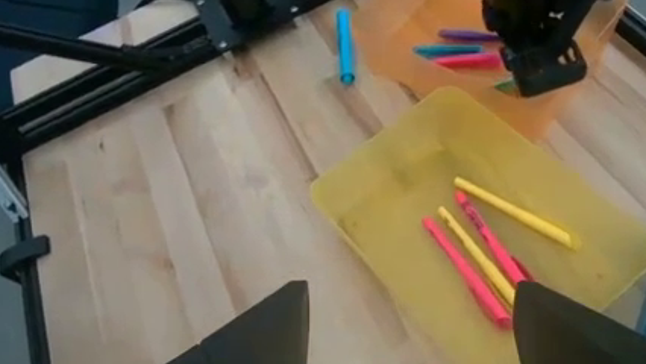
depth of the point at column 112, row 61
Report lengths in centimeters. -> 66.1 centimeters
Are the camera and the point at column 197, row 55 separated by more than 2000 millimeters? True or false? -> False
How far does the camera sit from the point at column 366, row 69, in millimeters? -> 628 millimeters
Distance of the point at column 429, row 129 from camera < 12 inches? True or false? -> False
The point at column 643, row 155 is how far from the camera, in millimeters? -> 471 millimeters
